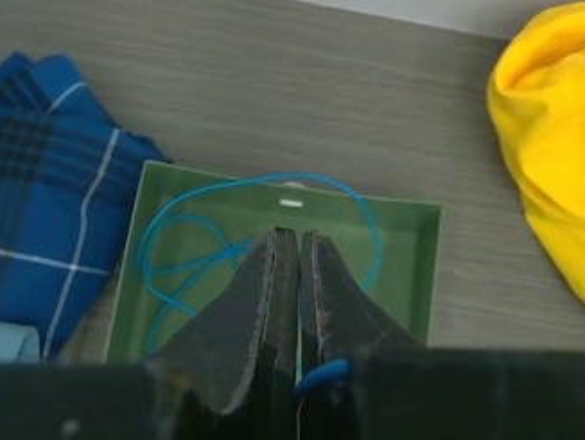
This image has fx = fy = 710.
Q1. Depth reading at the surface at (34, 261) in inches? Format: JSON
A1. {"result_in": 16.5}

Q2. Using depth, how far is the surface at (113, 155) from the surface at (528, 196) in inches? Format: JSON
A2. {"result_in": 10.7}

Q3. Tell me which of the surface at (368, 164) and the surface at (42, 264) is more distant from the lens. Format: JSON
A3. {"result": "surface at (368, 164)"}

